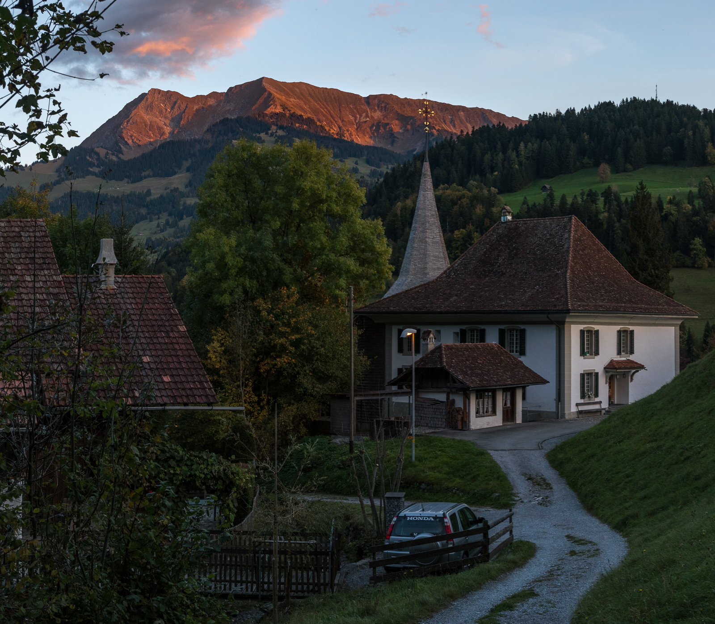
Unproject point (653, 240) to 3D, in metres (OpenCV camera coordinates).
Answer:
(23.96, -5.79, 62.66)

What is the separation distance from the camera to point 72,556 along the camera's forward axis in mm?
5672

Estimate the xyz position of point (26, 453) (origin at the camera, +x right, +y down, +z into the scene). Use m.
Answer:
(-2.40, 1.03, 5.61)

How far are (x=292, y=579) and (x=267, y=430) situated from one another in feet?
56.4

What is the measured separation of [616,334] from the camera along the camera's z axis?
44938mm

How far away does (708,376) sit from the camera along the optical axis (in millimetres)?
26391

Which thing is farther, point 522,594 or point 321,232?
point 321,232

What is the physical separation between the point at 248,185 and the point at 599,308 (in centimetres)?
2168

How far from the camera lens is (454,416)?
37594 millimetres

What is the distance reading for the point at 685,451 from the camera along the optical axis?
21.7 metres

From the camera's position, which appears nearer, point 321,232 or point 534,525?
point 534,525

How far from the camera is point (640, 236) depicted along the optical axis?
205 feet

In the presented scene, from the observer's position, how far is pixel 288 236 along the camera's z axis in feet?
151

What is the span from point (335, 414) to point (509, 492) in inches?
564

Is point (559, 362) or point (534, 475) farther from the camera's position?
point (559, 362)

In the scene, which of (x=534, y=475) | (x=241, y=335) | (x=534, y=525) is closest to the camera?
(x=534, y=525)

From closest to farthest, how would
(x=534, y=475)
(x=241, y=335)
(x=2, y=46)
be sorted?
(x=2, y=46), (x=534, y=475), (x=241, y=335)

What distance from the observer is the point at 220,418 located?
22.0 m

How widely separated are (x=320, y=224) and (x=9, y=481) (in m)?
40.8

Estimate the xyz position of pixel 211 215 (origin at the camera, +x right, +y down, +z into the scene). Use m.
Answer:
(-8.74, -5.76, 46.22)

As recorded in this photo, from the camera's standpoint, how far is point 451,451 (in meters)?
31.9

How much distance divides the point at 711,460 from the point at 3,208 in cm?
4602

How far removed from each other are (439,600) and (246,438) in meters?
21.7
